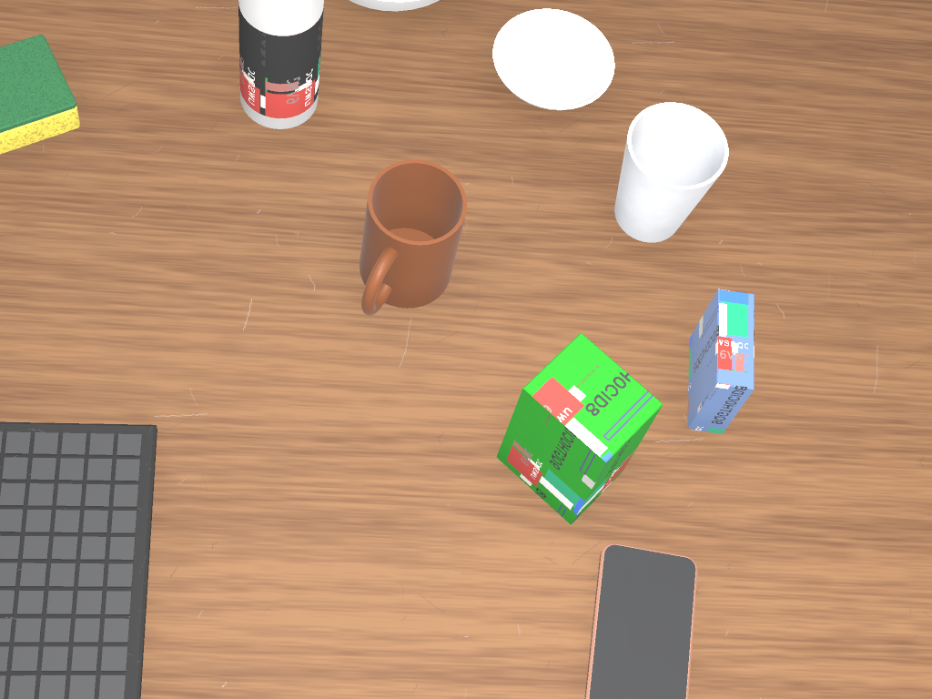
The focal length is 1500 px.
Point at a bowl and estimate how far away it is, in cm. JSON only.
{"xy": [553, 59], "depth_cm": 126.3}
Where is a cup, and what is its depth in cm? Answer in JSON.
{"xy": [671, 158], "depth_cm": 118.8}
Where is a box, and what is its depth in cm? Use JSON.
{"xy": [721, 361], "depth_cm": 106.6}
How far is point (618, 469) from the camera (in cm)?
107.1
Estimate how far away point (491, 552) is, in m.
1.070
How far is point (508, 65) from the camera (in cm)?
125.0
